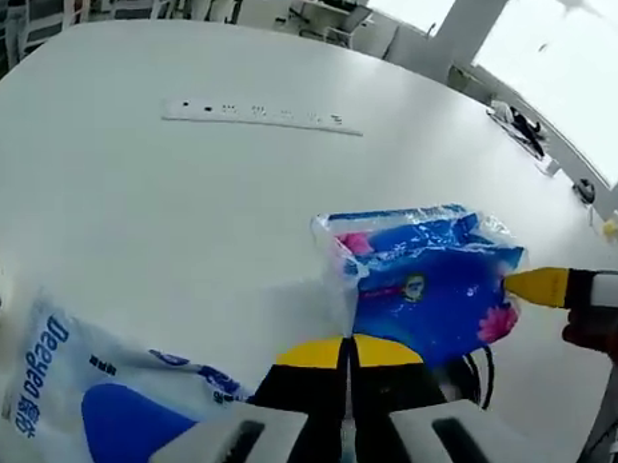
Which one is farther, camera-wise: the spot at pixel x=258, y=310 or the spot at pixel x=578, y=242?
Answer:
The spot at pixel x=578, y=242
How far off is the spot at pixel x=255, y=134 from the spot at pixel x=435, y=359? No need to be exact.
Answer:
30 cm
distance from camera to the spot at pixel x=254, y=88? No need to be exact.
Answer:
40 cm
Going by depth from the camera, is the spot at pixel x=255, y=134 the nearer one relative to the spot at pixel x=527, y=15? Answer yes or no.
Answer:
Yes
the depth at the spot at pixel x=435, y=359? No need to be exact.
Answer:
13 cm
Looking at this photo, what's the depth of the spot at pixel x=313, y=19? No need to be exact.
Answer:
286 cm
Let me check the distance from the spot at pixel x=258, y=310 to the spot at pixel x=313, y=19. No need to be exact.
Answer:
383 cm
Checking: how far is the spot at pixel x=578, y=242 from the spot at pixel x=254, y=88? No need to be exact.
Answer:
85 cm
